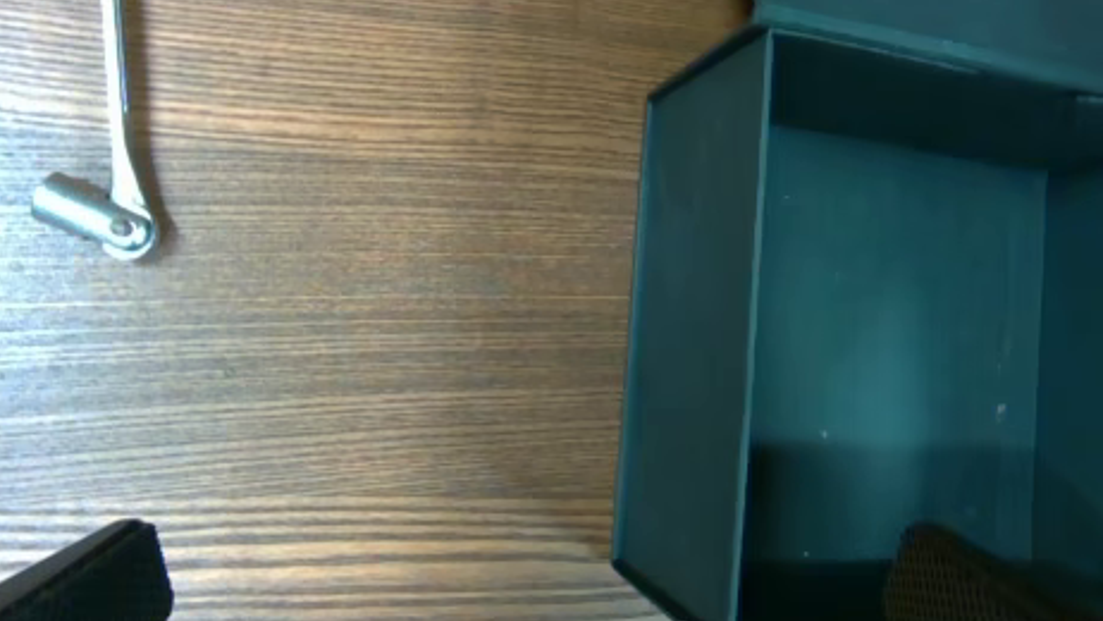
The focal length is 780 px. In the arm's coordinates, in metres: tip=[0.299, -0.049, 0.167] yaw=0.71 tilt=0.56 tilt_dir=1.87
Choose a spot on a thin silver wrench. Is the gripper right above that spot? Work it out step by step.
Thin silver wrench: pixel (111, 218)
Going straight down, the gripper lands at: (403, 404)
Offset right in the picture ≈ -0.092 m
Offset up in the picture ≈ 0.059 m
Picture right, in the arm's axes = (cos(yaw), sin(yaw)) = (cos(0.71), sin(0.71)) = (0.758, 0.652)
Picture up, in the arm's axes = (-sin(yaw), cos(yaw)) = (-0.652, 0.758)
Move = offset right × picture right + offset up × picture up = -0.092 × (0.758, 0.652) + 0.059 × (-0.652, 0.758) = (-0.108, -0.015) m
Goal = tip + move = (0.299, -0.049) + (-0.108, -0.015) = (0.191, -0.064) m
Distance to move = √((-0.108)² + (-0.015)²) = 0.109 m
Lined up (within 0.02 m)? 0.109 ≥ 0.02, so no
